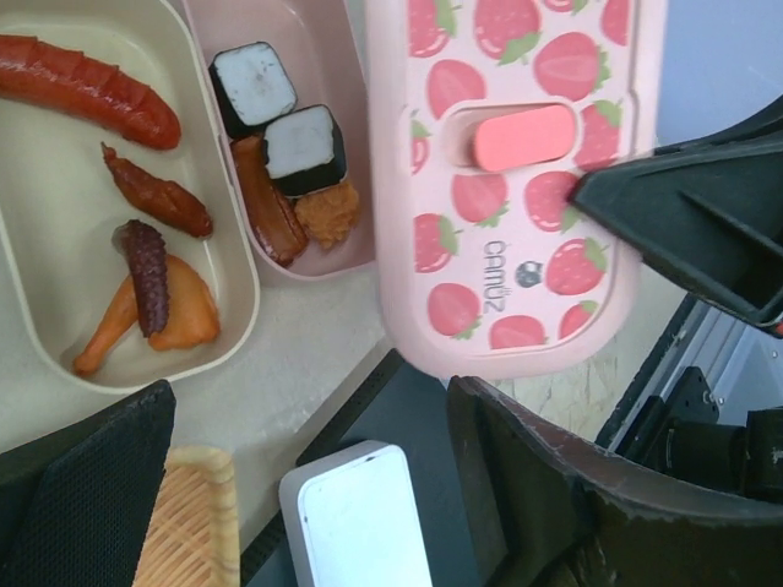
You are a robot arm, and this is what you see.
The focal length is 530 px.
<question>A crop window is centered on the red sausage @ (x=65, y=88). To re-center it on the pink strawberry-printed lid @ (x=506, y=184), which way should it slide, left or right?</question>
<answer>right</answer>
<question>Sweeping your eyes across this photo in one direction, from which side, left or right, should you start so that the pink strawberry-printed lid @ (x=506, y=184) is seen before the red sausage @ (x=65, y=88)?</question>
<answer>right</answer>
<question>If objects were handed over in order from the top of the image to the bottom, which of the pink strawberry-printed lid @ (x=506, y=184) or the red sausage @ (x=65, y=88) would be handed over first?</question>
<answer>the red sausage</answer>
